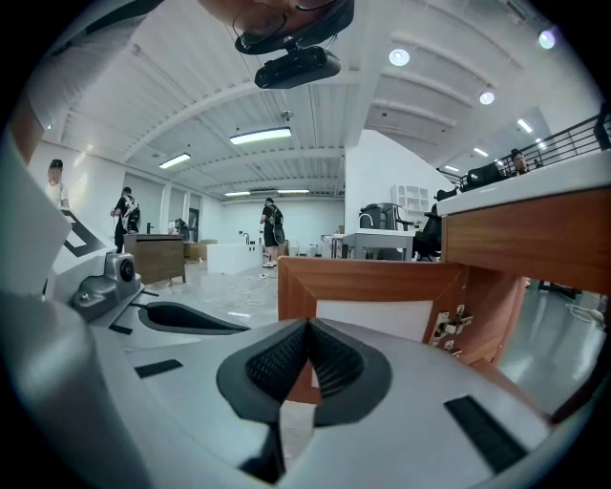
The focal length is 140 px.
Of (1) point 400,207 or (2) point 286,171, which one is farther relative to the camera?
(2) point 286,171

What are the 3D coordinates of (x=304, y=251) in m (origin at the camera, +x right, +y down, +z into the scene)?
(-0.164, 0.246, 6.077)

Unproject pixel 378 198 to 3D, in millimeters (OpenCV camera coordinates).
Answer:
(1847, -1250, 3457)

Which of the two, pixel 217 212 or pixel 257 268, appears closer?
pixel 257 268

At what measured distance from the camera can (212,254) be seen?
286.2 cm

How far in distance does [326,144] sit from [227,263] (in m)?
3.545

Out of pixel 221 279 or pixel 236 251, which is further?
pixel 236 251

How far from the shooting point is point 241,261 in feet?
10.171

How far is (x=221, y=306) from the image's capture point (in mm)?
1457

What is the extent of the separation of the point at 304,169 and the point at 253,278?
3.621 m

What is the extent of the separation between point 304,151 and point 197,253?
461.4 cm

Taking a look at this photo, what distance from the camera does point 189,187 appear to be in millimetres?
4726

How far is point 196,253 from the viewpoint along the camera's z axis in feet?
13.762

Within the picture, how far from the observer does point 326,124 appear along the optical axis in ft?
7.727

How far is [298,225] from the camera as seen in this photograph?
6.014 m

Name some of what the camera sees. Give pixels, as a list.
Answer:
- cabinet (516, 239)
- door (363, 278)
- white worktop (535, 196)
- hinges (447, 330)

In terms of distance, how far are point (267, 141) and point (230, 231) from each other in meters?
4.502

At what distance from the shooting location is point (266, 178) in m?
4.959
